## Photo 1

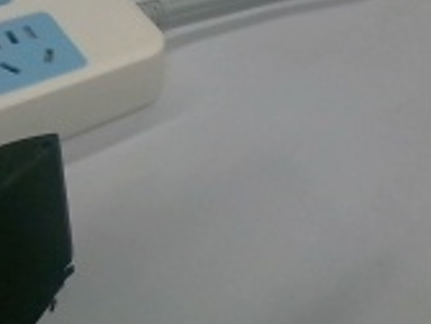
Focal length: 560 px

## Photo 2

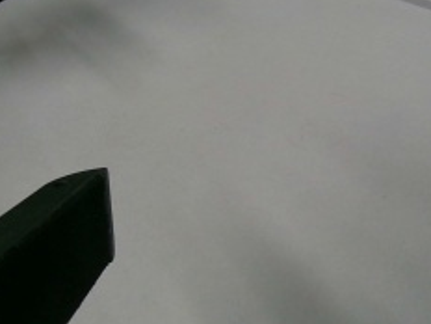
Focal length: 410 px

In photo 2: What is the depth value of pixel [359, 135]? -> 0.191 metres.
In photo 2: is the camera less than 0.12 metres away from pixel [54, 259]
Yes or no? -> Yes.
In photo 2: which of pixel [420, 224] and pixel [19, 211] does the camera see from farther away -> Pixel [420, 224].
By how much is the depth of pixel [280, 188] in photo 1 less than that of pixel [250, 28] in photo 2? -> 0.062 metres.
